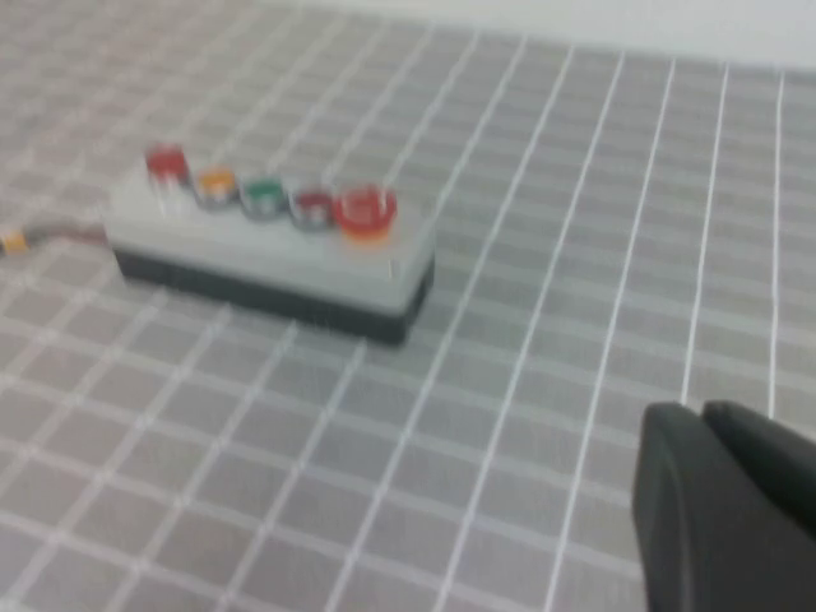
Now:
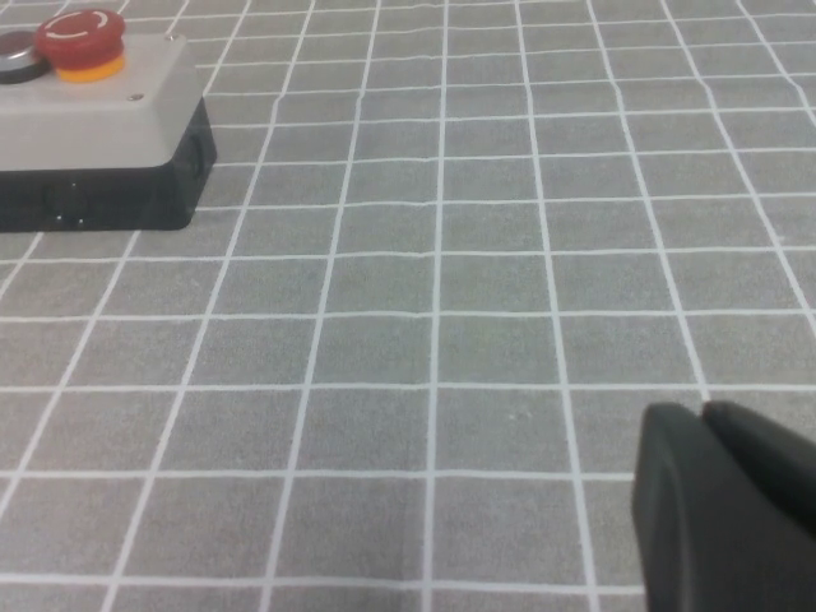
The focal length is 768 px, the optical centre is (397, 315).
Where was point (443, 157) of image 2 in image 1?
[609, 336]
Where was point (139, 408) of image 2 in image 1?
[351, 502]
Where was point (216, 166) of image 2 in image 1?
[431, 294]
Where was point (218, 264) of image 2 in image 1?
[420, 389]
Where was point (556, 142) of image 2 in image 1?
[707, 346]
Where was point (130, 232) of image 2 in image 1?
[358, 337]
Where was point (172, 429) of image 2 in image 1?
[371, 526]
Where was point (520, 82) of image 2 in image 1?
[692, 274]
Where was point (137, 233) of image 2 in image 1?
[363, 341]
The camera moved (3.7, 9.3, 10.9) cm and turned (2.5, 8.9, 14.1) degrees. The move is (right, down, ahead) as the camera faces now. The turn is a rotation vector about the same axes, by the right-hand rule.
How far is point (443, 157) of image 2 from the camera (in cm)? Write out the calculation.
Match in image 1: (609, 336)
Lens distortion: small
With the camera's turn undone = (609, 336) rotated by (-2.5, -8.9, -14.1) degrees = (489, 332)
Parallax in y = 332 - 157 = 175 px
Pixels from centre = 332 - 315 = 17 px
Depth = (focal length * move down - pixels from centre * move ahead) / parallax = (768 * 9.3 - 17 * 10.9) / 175 = (7142.4 - 185.3) / 175 = 6957.1 / 175 = 39.8 cm
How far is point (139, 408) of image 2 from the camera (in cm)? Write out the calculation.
Match in image 1: (351, 502)
Lens distortion: small
With the camera's turn undone = (351, 502) rotated by (-2.5, -8.9, -14.1) degrees = (282, 562)
Parallax in y = 562 - 408 = 154 px
Pixels from centre = 562 - 315 = 247 px
Depth = (focal length * move down - pixels from centre * move ahead) / parallax = (768 * 9.3 - 247 * 10.9) / 154 = (7142.4 - 2692.3) / 154 = 4450.1 / 154 = 28.9 cm
